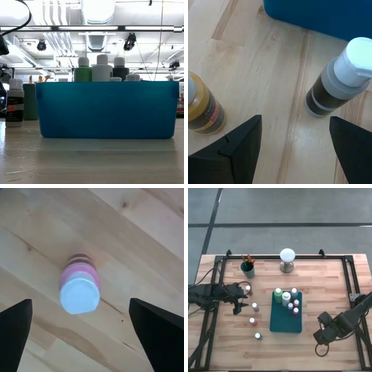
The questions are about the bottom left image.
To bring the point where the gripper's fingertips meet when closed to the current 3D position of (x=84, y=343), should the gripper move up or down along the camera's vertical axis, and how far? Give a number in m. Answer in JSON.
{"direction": "down", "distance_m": 0.072}

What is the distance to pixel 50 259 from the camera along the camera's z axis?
0.201m

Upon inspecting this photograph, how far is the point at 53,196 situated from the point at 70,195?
0.062 feet

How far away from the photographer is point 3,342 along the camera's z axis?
0.212 ft

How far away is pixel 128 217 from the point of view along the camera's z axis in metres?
0.193

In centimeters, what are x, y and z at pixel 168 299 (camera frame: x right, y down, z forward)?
(9.6, 2.4, 22.5)

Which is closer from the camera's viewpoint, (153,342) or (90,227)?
(153,342)

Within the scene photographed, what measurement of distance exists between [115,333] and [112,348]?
0.025 meters

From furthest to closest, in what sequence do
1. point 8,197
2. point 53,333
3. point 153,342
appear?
point 53,333
point 8,197
point 153,342

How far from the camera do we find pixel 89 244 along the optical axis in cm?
19.9

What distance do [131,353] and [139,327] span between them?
16.8 cm

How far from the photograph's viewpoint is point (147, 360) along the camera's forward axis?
252mm

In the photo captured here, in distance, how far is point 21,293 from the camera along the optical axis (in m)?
0.210

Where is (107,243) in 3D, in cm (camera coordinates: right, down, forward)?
(1.7, -4.2, 20.0)

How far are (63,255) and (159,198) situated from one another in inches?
4.83

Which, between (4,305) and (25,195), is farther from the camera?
(4,305)

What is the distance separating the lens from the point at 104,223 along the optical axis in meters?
0.193

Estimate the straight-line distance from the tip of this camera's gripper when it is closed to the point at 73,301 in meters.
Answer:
0.009

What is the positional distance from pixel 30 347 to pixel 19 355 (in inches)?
6.81

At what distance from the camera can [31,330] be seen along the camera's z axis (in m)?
0.227

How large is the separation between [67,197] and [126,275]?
115mm

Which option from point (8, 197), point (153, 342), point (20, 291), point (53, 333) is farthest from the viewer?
point (53, 333)

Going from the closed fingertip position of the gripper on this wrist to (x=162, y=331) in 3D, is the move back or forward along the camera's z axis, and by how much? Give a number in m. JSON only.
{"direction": "back", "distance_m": 0.028}

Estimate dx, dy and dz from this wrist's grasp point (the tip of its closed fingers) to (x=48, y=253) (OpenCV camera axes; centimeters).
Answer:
(-4.9, -5.1, 8.8)

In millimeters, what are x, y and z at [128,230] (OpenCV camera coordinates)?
(40, -56, 197)

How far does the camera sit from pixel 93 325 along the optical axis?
230 mm

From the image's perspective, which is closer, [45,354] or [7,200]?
[7,200]
